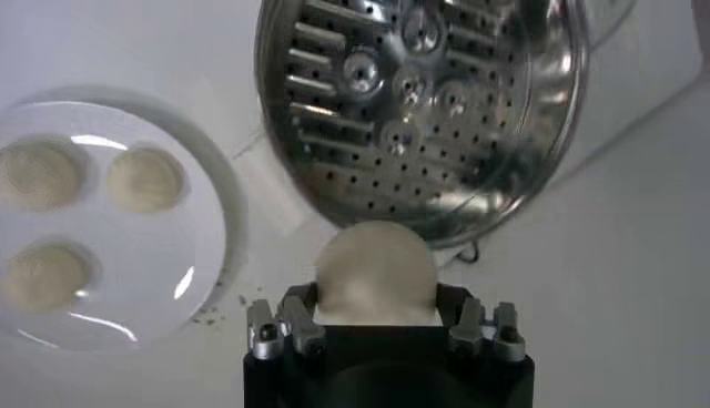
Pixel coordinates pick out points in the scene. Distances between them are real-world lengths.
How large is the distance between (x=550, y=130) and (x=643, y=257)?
0.531 m

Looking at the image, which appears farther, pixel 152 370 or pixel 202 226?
pixel 152 370

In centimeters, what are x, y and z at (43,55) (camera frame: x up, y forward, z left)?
(17.0, 41.0, 35.9)

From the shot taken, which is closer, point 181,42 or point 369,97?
point 369,97

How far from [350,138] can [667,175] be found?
0.636m

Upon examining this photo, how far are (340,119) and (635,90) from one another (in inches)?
21.24

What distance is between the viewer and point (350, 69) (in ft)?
1.143

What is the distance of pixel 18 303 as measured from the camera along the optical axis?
1.516ft

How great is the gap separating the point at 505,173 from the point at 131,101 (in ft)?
1.462

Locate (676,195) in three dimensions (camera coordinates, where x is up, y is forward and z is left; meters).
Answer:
(0.018, 0.664, -0.585)

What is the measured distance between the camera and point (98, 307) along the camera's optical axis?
490 millimetres

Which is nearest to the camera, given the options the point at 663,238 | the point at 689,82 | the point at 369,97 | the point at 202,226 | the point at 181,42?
the point at 369,97

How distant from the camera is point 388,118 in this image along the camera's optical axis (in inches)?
14.48

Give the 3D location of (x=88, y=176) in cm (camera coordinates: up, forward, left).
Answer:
(3.6, 44.7, 33.7)

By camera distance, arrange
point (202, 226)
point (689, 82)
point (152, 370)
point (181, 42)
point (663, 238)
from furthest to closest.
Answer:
point (663, 238) > point (689, 82) > point (152, 370) > point (202, 226) > point (181, 42)

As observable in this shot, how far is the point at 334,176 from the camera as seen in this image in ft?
1.221

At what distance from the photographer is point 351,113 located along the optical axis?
1.179ft

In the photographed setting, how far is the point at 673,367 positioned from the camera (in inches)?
31.18

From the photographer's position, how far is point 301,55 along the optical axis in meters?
0.336

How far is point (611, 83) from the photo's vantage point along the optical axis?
58.0 cm

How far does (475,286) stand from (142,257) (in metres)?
0.513

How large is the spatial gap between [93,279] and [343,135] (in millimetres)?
396

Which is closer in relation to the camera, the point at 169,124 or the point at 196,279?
the point at 169,124
